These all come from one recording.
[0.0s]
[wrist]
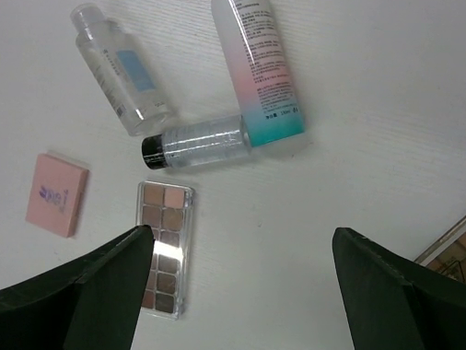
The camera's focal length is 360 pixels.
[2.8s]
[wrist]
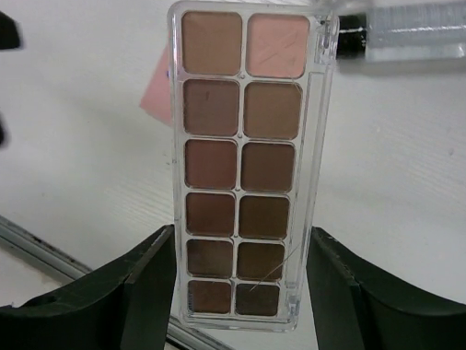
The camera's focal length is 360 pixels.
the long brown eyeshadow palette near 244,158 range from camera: 12.8 cm.
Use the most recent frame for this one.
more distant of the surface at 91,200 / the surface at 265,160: The surface at 91,200.
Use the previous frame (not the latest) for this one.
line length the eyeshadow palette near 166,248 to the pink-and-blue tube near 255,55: 19.2 cm.
